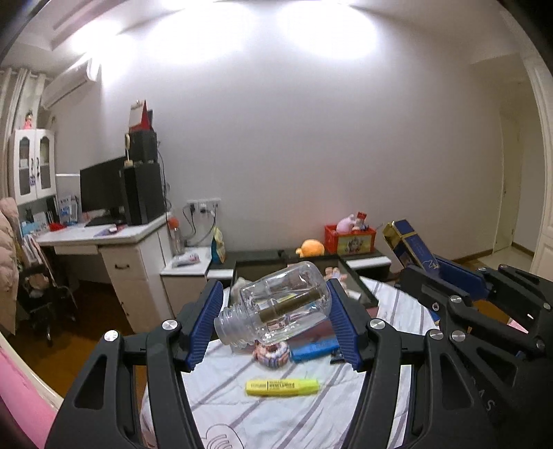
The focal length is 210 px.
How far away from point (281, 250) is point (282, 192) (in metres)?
0.397

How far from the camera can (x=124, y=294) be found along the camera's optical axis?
99.8 cm

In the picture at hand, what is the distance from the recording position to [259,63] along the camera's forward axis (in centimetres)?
116.7

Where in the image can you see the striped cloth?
(283, 414)

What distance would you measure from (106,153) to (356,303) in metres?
1.912

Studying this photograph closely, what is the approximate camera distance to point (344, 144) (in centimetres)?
136.2

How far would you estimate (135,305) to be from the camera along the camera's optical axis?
102.6 cm

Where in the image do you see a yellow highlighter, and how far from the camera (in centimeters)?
[282,387], 23.0 centimeters

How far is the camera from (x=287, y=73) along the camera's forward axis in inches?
47.25

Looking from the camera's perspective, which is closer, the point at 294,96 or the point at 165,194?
the point at 294,96

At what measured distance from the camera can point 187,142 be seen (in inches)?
51.08

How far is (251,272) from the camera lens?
21.14 inches

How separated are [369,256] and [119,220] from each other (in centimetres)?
167.9

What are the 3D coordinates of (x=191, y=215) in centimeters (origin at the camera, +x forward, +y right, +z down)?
(142.0, -55.6, -8.3)

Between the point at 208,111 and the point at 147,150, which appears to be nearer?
the point at 147,150

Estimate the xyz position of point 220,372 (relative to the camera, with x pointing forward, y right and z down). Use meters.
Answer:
(0.266, -0.078, 0.223)

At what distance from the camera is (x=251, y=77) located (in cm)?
119.7

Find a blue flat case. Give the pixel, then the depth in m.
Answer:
(313, 350), 0.295 m

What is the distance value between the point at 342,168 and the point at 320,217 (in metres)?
0.387

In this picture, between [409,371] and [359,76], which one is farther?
[359,76]
